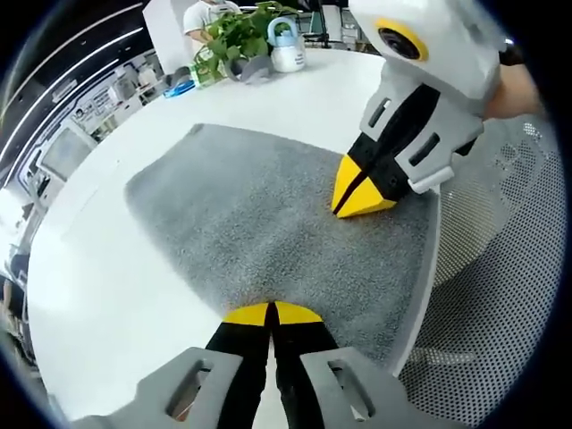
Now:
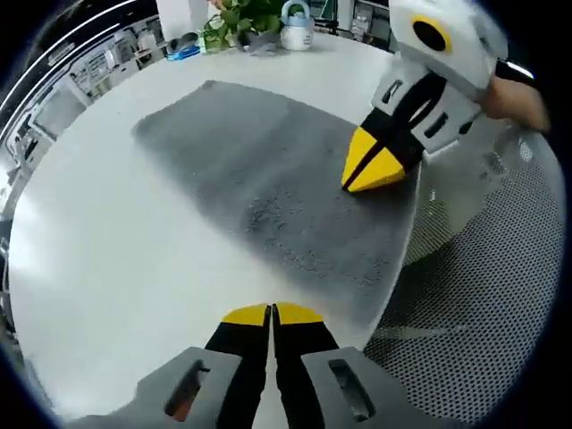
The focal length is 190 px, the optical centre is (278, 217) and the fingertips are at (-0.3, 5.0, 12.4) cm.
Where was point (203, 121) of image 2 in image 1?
[192, 178]
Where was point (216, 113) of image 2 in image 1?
[206, 164]
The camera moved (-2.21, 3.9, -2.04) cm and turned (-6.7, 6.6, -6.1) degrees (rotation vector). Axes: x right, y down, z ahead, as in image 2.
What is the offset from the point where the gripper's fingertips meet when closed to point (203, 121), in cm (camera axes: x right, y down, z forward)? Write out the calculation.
Same point in image 1: (192, 178)
Lens distortion: too large to triangulate
Estimated depth ~ 21.4 cm
Right of the camera ~ -9.9 cm
Down from the camera ~ -12.6 cm
Offset = (right, down, depth) - fingertips = (-9.9, -12.6, 21.4) - (-0.3, 5.0, 12.4) = (-9.6, -17.6, 9.0) cm
Between the fingers? no
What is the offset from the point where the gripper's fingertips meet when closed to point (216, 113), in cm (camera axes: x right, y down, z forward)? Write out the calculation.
Same point in image 1: (206, 164)
Lens distortion: too large to triangulate
Estimated depth ~ 22.5 cm
Right of the camera ~ -8.6 cm
Down from the camera ~ -14.4 cm
Offset = (right, down, depth) - fingertips = (-8.6, -14.4, 22.5) - (-0.3, 5.0, 12.4) = (-8.3, -19.4, 10.1) cm
Between the fingers? no
